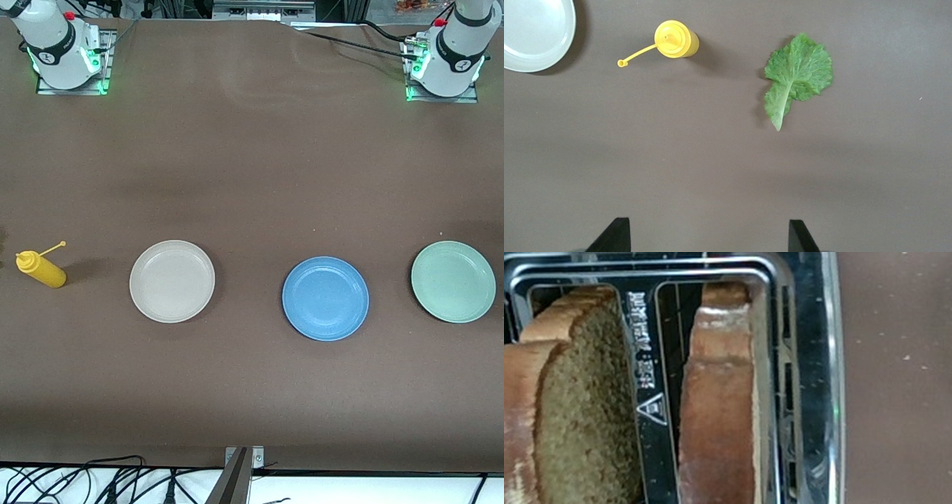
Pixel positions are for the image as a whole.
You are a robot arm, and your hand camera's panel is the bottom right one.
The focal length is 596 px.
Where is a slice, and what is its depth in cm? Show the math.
Pixel: (721, 417)
Edges: (680, 418), (753, 418)
Apparent size = 753 - 680 = 73 px
True size ≈ 1.6 cm
Depth = focal length * true size / apparent size = 596 * 1.6 / 73 = 13.1 cm
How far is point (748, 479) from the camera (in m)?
0.135
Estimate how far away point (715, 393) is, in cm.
13.5
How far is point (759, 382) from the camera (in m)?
0.235
